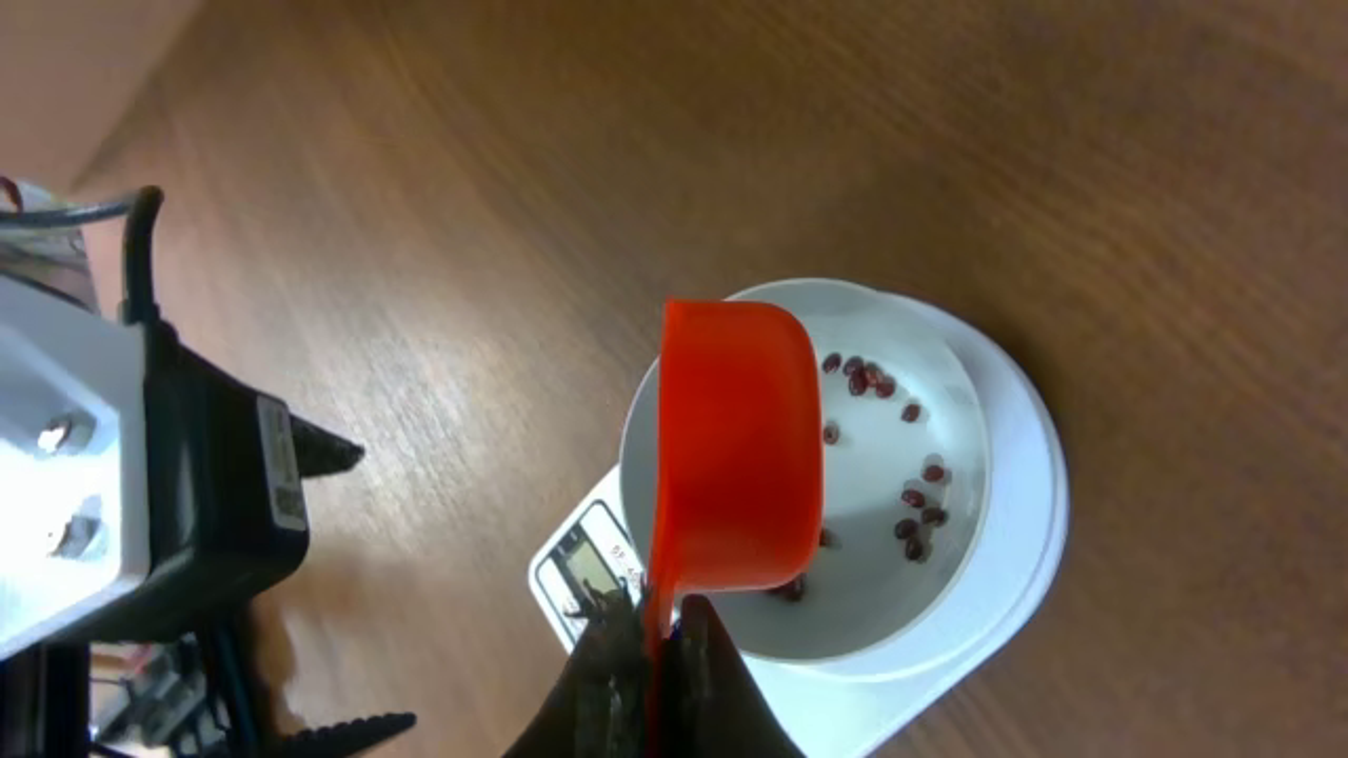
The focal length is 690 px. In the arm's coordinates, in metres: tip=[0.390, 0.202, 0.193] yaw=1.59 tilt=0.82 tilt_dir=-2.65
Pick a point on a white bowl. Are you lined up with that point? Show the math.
White bowl: at (873, 590)
Going straight down, the gripper lands at: (863, 601)
Offset right in the picture ~ 0.002 m
Offset up in the picture ~ 0.004 m
Picture right, in the arm's axes = (cos(yaw), sin(yaw)) = (cos(1.59), sin(1.59)) = (-0.019, 1.000)
Picture up, in the arm's axes = (-sin(yaw), cos(yaw)) = (-1.000, -0.019)
Move = offset right * picture right + offset up * picture up = 0.002 * (-0.019, 1.000) + 0.004 * (-1.000, -0.019) = (-0.004, 0.002) m
New position = tip + move = (0.390, 0.202) + (-0.004, 0.002) = (0.386, 0.204) m
Distance to move = sqrt((-0.004)**2 + 0.002**2) = 0.004 m
Lined up (within 0.02 m)? 0.004 < 0.02, so yes
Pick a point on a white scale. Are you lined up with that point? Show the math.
White scale: at (839, 714)
Going straight down, the gripper lands at: (863, 601)
Offset right in the picture ~ -0.019 m
Offset up in the picture ~ -0.041 m
Picture right, in the arm's axes = (cos(yaw), sin(yaw)) = (cos(1.59), sin(1.59)) = (-0.019, 1.000)
Picture up, in the arm's axes = (-sin(yaw), cos(yaw)) = (-1.000, -0.019)
Move = offset right * picture right + offset up * picture up = -0.019 * (-0.019, 1.000) + (-0.041) * (-1.000, -0.019) = (0.041, -0.018) m
New position = tip + move = (0.390, 0.202) + (0.041, -0.018) = (0.431, 0.184) m
Distance to move = sqrt(0.041**2 + (-0.018)**2) = 0.045 m
Lined up (within 0.02 m)? 0.045 >= 0.02, so no
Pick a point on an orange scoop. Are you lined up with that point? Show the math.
Orange scoop: at (769, 483)
Going straight down, the gripper lands at: (863, 601)
Offset right in the picture ~ 0.012 m, after correcting for the viewing angle (in raw pixels, the point is left of the landing spot)
Offset up in the picture ~ 0.021 m
Picture right, in the arm's axes = (cos(yaw), sin(yaw)) = (cos(1.59), sin(1.59)) = (-0.019, 1.000)
Picture up, in the arm's axes = (-sin(yaw), cos(yaw)) = (-1.000, -0.019)
Move = offset right * picture right + offset up * picture up = 0.012 * (-0.019, 1.000) + 0.021 * (-1.000, -0.019) = (-0.021, 0.012) m
New position = tip + move = (0.390, 0.202) + (-0.021, 0.012) = (0.369, 0.214) m
Distance to move = sqrt((-0.021)**2 + 0.012**2) = 0.024 m
Lined up (within 0.02 m)? 0.024 >= 0.02, so no
